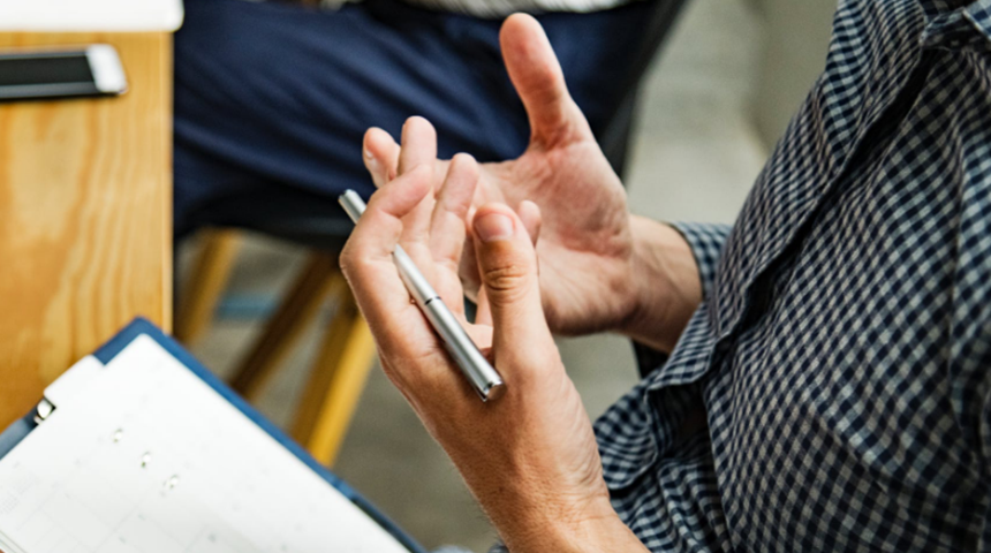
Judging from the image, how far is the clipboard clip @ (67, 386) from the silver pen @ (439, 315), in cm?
20.1 cm.
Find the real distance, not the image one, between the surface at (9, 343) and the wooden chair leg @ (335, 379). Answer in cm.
48.9 cm.
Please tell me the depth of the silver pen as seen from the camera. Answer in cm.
75.0 cm.
